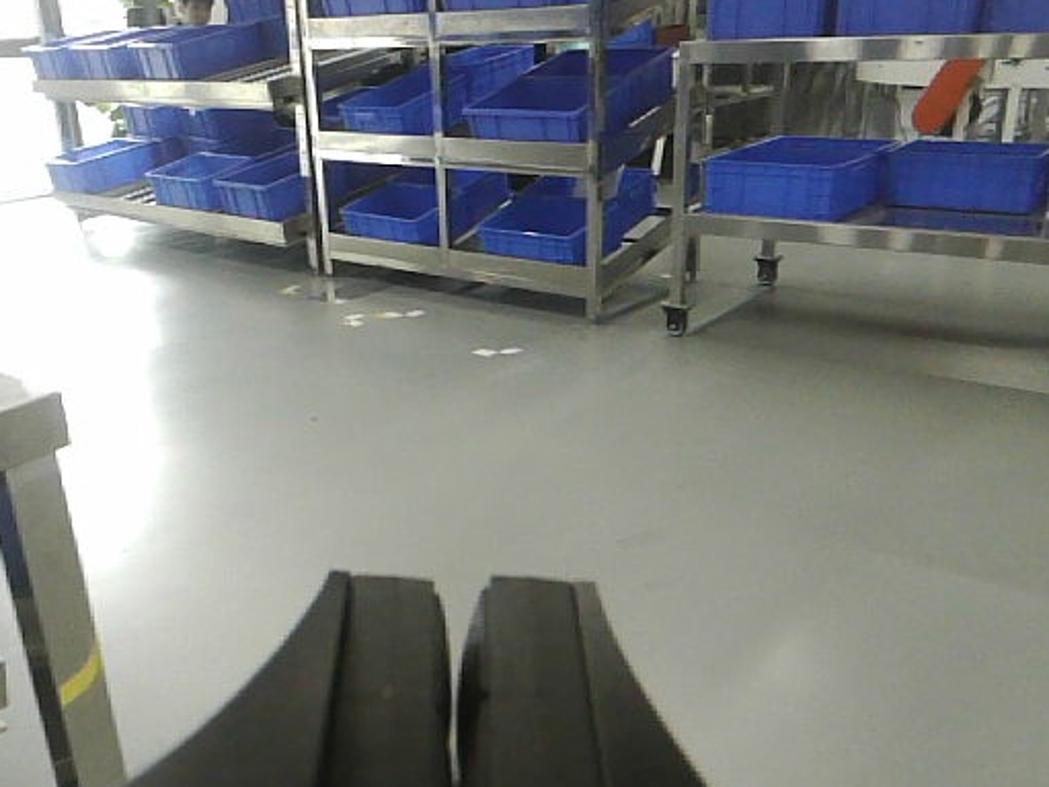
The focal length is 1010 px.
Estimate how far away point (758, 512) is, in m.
2.021
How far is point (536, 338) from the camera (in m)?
3.116
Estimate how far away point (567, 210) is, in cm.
351.8
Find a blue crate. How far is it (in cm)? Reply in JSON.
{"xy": [1000, 179], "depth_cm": 280.1}
